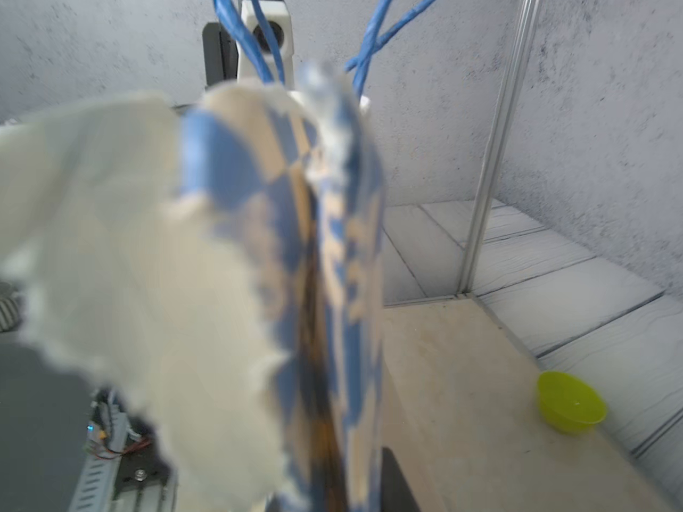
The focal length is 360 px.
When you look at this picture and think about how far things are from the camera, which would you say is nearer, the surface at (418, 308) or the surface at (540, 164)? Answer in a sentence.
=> Between the surface at (418, 308) and the surface at (540, 164), the lens is nearest to the surface at (540, 164).
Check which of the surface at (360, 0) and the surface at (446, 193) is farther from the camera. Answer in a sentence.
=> Of the surface at (360, 0) and the surface at (446, 193), the one with the larger depth is the surface at (446, 193).
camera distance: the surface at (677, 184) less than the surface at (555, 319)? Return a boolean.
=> true
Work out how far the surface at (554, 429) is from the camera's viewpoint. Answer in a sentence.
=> Looking through the camera, the surface at (554, 429) is about 609 millimeters away.
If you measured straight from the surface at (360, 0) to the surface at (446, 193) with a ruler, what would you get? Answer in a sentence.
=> Taking depth into account, the surface at (360, 0) and the surface at (446, 193) are 432 millimeters apart.
